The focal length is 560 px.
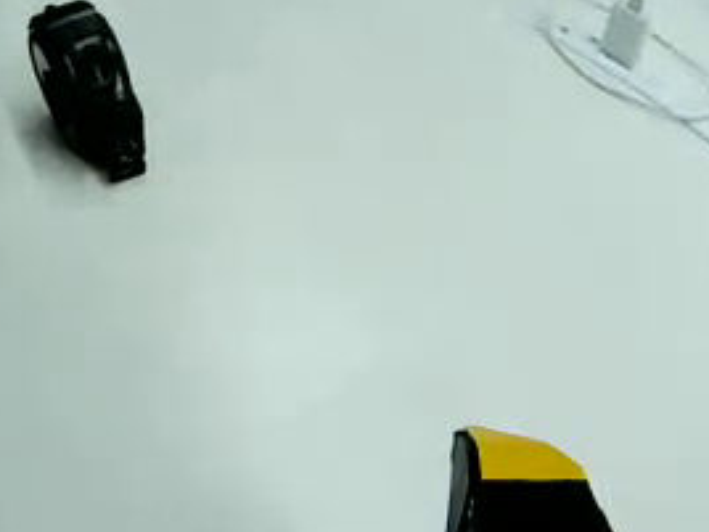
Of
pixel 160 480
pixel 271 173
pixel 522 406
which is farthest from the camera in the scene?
pixel 271 173

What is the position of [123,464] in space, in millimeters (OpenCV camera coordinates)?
(-85, 83, 201)

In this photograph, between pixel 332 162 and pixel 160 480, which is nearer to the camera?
pixel 160 480

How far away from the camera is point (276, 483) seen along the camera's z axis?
0.688 ft

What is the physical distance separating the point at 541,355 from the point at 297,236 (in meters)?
0.14

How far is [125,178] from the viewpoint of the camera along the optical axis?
0.975 ft

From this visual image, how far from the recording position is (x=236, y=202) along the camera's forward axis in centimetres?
30.0

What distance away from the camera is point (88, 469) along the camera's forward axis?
7.73 inches

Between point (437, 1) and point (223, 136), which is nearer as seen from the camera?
point (223, 136)

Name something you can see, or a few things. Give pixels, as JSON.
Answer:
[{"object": "coiled cable", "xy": [623, 33]}]

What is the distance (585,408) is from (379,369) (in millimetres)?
105

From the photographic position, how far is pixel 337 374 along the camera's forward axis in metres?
0.24

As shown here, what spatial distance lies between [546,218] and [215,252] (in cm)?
19.3

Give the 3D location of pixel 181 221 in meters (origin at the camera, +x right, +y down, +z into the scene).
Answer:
(-0.091, -0.023, 0.285)

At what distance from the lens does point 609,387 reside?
25.7 centimetres

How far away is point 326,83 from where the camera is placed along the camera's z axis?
0.38 metres

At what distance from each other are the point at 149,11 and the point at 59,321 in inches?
12.59

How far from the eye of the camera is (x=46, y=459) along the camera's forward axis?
0.19 m
